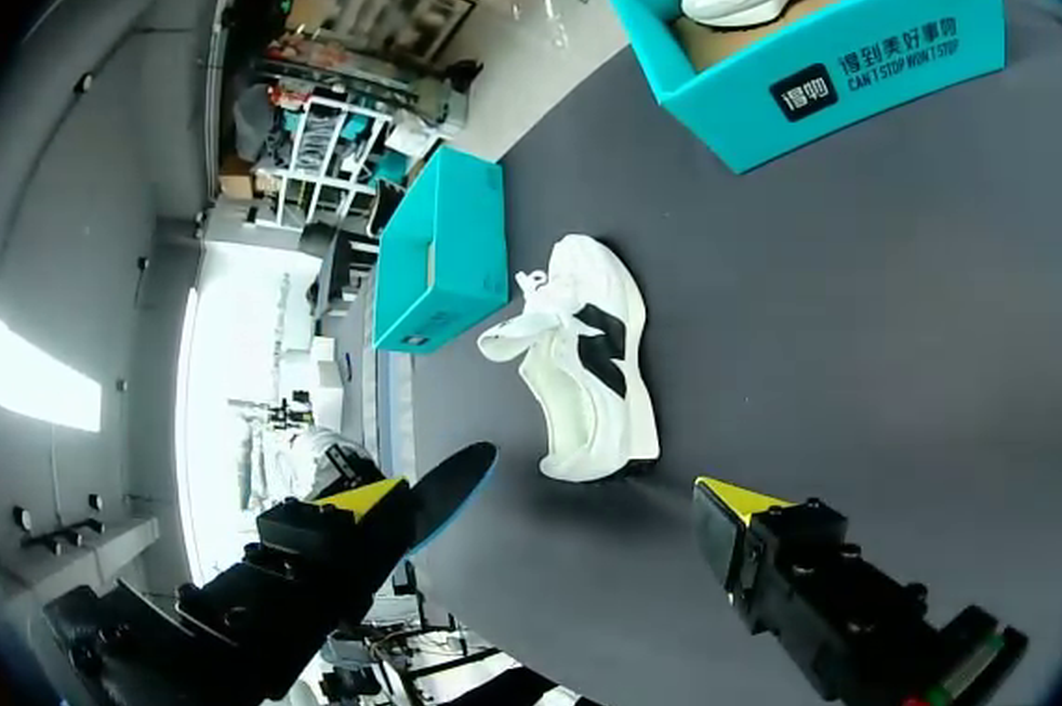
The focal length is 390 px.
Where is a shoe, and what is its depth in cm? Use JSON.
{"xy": [575, 331], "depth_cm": 39.4}
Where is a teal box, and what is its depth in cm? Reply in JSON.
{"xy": [443, 248], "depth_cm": 58.5}
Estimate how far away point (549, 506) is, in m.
0.52
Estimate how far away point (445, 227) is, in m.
0.60
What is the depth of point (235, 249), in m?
3.54
